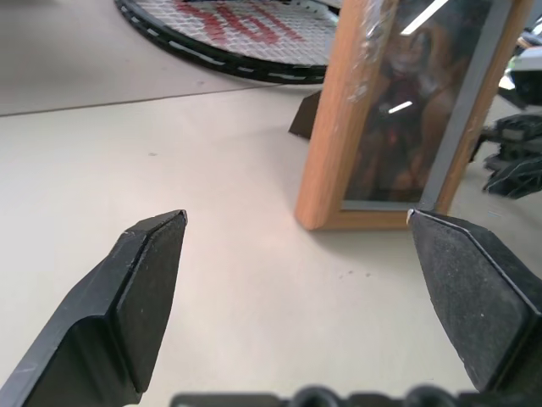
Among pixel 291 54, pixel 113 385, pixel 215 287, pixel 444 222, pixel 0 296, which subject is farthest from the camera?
pixel 291 54

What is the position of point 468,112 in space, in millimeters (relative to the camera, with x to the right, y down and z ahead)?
(123, -57, 205)

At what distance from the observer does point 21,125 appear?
0.183m

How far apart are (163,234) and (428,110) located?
0.594 ft

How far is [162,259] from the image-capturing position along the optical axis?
81 mm

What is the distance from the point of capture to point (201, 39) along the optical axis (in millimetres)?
305

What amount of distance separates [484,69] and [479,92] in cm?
1.3

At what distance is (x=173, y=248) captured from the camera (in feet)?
0.299

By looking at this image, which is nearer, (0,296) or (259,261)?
(0,296)

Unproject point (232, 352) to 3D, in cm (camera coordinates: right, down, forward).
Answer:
(-1.7, 6.5, 14.7)

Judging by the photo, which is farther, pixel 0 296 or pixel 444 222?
pixel 0 296

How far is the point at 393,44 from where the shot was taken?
6.74 inches

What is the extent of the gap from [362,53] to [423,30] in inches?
1.62

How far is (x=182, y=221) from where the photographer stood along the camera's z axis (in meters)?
0.100

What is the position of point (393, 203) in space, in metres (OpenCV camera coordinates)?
(0.081, -0.001, 0.221)

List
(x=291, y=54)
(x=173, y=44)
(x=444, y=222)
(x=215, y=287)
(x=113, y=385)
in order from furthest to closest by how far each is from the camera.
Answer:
(x=291, y=54), (x=173, y=44), (x=215, y=287), (x=444, y=222), (x=113, y=385)

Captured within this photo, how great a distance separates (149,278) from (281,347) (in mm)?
103

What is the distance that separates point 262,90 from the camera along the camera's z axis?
1.001ft

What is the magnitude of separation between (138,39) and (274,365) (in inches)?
11.08

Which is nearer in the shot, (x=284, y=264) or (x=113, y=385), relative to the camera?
(x=113, y=385)

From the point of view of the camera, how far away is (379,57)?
6.73 inches

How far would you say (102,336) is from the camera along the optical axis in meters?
0.059

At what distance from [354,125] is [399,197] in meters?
0.069
